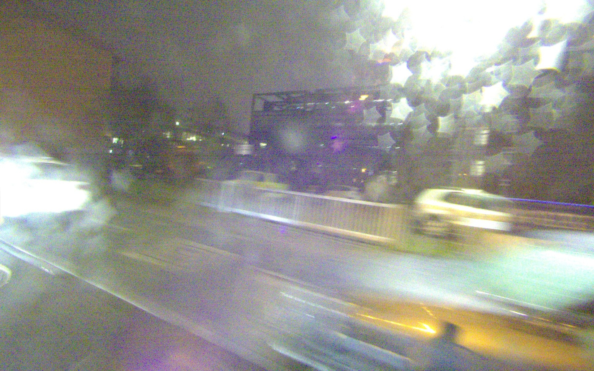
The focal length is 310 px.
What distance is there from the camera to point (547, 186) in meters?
34.7

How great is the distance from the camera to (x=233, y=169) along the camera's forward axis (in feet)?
60.5

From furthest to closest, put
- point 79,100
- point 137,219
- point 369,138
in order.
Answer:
point 369,138 > point 79,100 > point 137,219

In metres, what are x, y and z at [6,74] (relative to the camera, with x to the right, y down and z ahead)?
(-30.23, -11.92, 31.65)

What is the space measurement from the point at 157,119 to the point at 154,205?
5576mm

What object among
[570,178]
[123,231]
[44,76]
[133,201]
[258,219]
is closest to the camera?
[123,231]

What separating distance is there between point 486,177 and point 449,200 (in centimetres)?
3261

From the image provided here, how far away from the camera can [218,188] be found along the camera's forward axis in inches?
423

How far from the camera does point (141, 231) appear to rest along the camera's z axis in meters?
6.94

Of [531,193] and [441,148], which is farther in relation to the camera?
[441,148]

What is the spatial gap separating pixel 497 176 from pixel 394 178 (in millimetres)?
14682

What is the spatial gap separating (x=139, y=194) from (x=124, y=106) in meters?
6.02

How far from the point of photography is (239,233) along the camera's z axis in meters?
7.99

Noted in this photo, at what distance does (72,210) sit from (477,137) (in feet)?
29.8

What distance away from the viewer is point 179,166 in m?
16.8

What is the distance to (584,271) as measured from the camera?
5.91 ft

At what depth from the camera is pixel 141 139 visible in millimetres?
15782

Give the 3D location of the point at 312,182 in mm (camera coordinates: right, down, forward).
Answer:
(750, -577, 16176)

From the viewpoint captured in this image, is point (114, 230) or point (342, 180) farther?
point (342, 180)

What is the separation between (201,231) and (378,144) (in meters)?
41.3

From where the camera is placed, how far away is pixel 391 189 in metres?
35.6

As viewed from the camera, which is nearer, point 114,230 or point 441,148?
point 114,230

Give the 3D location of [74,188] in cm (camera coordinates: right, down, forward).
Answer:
(-506, -13, 690)
